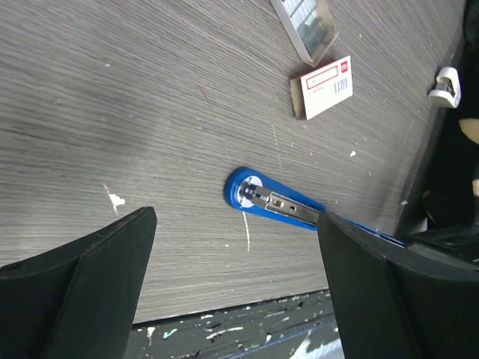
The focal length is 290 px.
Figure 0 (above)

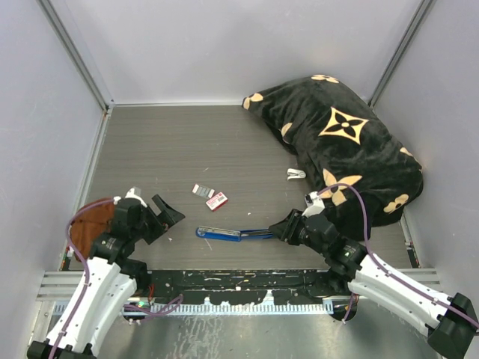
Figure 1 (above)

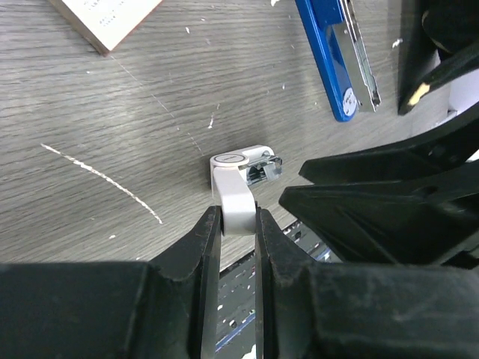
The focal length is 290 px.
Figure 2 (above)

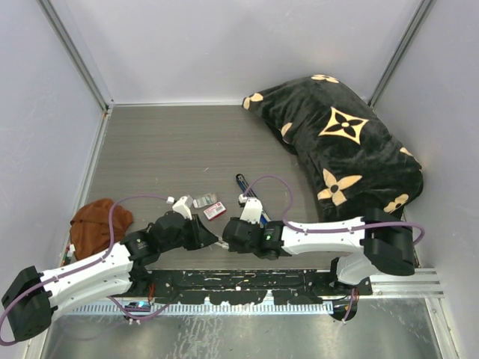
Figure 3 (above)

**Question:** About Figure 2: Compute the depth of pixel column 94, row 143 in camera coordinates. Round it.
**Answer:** 0.15 meters

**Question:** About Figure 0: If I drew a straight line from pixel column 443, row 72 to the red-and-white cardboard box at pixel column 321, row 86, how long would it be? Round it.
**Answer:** 0.30 meters

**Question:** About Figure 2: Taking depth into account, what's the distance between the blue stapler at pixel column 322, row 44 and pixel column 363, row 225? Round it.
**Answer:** 0.16 meters

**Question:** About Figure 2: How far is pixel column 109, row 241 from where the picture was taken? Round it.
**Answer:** 0.17 meters

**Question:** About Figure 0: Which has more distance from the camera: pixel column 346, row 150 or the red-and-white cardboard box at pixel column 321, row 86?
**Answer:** Pixel column 346, row 150

